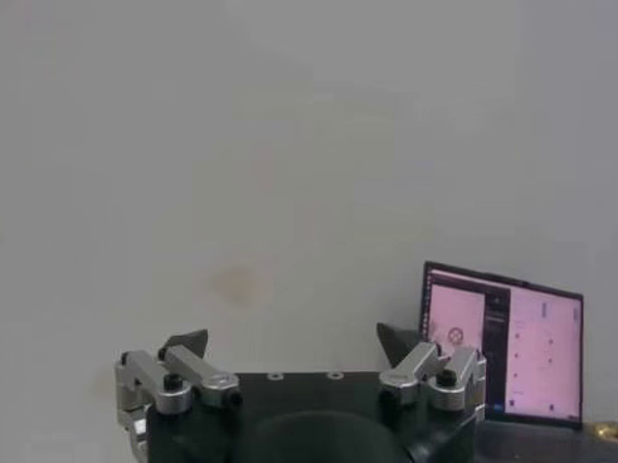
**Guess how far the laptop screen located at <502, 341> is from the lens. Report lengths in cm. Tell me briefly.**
The z-distance from the camera to the laptop screen located at <502, 341> is 75.3 centimetres.

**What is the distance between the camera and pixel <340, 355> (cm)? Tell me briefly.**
Pixel <340, 355> has a depth from the camera of 74.3 centimetres.

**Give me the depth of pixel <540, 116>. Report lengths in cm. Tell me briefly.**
Pixel <540, 116> lies at roughly 93.8 centimetres from the camera.

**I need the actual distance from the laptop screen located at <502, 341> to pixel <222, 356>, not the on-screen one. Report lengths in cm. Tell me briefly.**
As the crow flies, the laptop screen located at <502, 341> to pixel <222, 356> is 48.8 centimetres.

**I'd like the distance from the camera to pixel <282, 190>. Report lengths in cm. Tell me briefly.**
From where the picture was taken, pixel <282, 190> is about 72.6 centimetres away.

